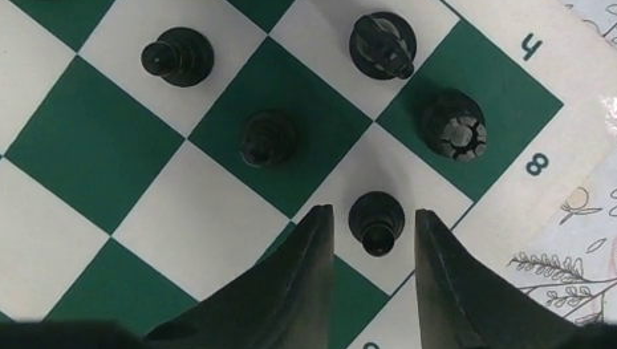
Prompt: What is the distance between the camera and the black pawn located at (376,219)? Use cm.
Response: approx. 15.7 cm

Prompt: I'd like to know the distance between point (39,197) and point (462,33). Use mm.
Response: approx. 128 mm

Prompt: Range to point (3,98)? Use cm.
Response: approx. 16.8 cm

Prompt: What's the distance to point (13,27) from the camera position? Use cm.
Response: approx. 16.3 cm

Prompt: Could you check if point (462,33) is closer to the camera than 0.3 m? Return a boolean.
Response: true

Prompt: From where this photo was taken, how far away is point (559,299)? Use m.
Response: approx. 0.164 m

